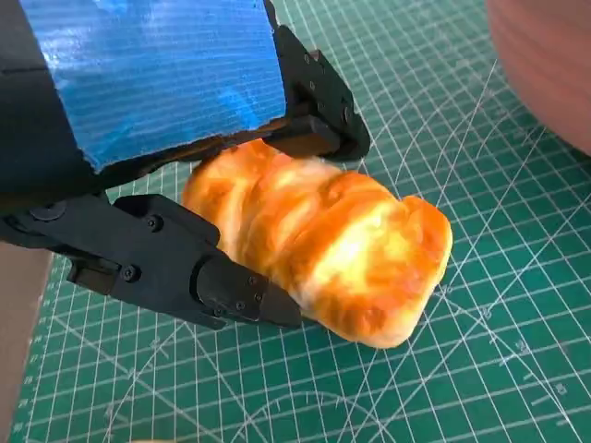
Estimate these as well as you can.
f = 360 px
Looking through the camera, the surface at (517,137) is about 0.173 metres away.
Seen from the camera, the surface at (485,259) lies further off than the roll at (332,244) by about 0.027 metres.
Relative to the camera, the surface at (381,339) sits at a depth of 0.115 metres.
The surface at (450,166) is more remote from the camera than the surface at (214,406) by 0.033 metres.
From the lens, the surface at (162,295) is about 0.083 metres away.
